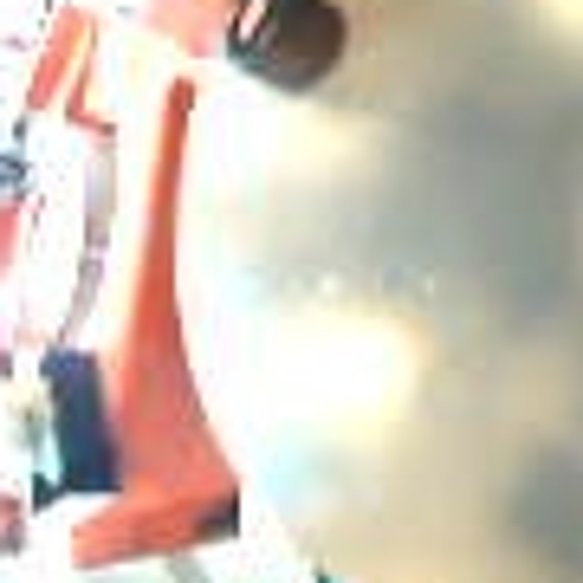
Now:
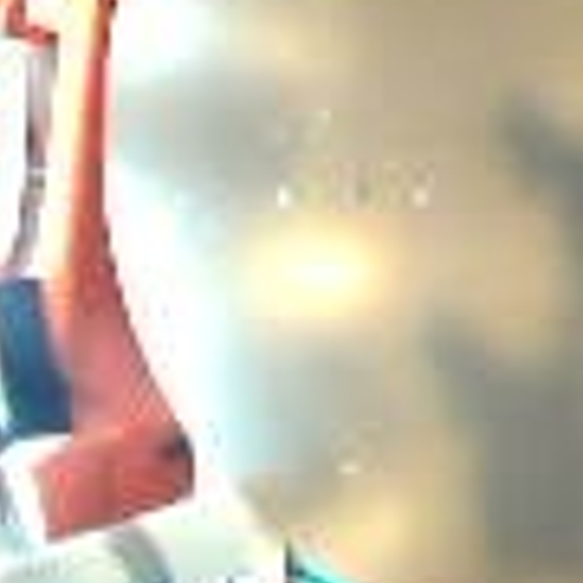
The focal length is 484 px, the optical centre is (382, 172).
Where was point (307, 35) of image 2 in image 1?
[358, 158]
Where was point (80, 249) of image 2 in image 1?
[137, 328]
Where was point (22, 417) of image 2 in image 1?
[72, 477]
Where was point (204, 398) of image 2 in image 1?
[256, 455]
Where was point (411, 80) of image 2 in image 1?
[439, 198]
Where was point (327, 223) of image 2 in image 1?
[367, 310]
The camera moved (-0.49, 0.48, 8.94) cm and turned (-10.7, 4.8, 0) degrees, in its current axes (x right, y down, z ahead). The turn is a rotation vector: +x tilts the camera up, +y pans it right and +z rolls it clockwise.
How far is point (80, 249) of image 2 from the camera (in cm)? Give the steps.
Same point in image 1: (137, 328)
Lens distortion: too large to triangulate
Estimated depth ≈ 87.7 cm
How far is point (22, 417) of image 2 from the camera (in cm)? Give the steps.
Same point in image 1: (72, 477)
Lens distortion: too large to triangulate
Estimated depth ≈ 76.8 cm
